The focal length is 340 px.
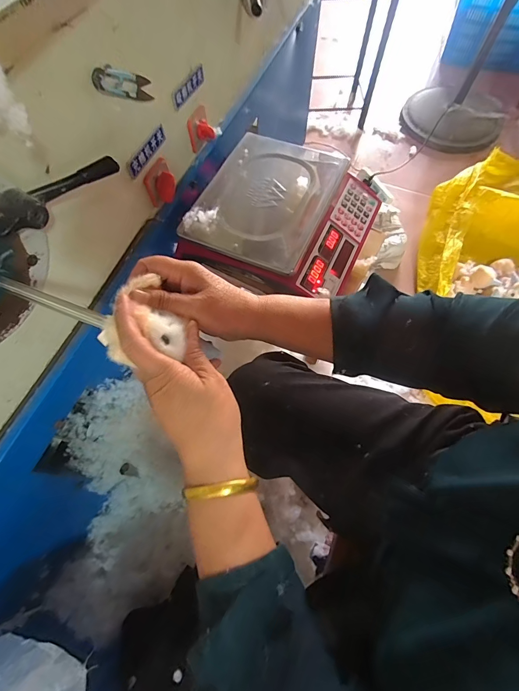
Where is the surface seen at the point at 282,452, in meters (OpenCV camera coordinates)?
(0.031, 0.145, 0.463)

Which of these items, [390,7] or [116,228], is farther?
[390,7]

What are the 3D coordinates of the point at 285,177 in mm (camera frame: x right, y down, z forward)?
(48, -315, 640)

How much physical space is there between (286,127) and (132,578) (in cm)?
159.8

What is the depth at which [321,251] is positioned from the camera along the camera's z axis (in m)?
0.62

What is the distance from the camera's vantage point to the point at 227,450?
272 mm

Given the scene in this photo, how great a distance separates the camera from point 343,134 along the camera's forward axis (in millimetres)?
1469

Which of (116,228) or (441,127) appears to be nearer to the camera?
(116,228)

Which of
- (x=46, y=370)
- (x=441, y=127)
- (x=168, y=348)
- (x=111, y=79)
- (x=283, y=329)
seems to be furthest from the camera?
(x=441, y=127)

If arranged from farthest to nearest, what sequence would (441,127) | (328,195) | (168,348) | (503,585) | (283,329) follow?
(441,127) → (328,195) → (283,329) → (168,348) → (503,585)

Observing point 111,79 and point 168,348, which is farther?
point 111,79

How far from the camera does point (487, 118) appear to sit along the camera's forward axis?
143.4cm

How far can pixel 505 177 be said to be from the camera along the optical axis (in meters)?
1.35

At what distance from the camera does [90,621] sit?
1.987 feet

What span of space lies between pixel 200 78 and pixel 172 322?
1.737 feet

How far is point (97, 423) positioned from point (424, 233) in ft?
3.87

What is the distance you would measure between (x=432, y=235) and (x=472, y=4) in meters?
1.15

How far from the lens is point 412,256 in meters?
1.22

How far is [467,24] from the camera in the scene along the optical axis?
1.52 meters

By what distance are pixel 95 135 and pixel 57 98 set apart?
2.26 inches

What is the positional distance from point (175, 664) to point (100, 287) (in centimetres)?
56.3

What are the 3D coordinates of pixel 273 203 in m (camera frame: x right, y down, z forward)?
(0.025, -0.258, 0.621)

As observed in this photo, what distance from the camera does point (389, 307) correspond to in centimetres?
33.4
